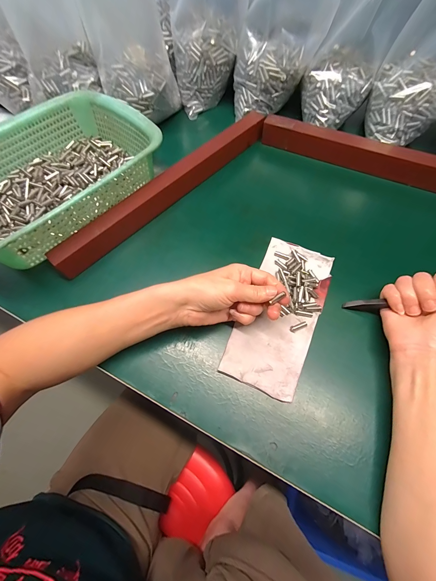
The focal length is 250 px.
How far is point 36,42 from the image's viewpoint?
1.262 ft

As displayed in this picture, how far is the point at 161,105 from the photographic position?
1.429ft

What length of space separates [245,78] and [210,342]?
17.30 inches

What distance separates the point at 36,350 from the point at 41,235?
0.470 ft

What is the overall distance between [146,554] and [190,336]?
1.012ft

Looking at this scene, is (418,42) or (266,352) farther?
(418,42)

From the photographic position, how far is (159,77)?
0.412 metres

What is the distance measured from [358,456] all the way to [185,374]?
19.1 centimetres

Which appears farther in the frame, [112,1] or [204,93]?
[204,93]

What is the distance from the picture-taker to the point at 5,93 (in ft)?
1.476

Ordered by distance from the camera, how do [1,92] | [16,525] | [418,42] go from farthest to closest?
[1,92] > [418,42] > [16,525]

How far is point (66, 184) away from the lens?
362 mm

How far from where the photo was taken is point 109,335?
9.97 inches

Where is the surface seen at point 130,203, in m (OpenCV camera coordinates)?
(-0.120, -0.119, 0.345)

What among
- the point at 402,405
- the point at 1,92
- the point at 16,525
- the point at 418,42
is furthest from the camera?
the point at 1,92

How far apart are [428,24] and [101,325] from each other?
0.542 m

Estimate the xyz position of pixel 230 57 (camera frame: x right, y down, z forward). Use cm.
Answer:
(2.1, -39.5, 42.6)

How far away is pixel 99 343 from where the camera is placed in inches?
9.98

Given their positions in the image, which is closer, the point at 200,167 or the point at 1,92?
the point at 200,167

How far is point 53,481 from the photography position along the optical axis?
43.0 centimetres

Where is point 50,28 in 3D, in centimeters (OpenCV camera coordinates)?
(-26.2, -40.9, 39.4)

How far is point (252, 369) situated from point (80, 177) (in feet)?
1.190

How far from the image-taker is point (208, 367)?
286 mm
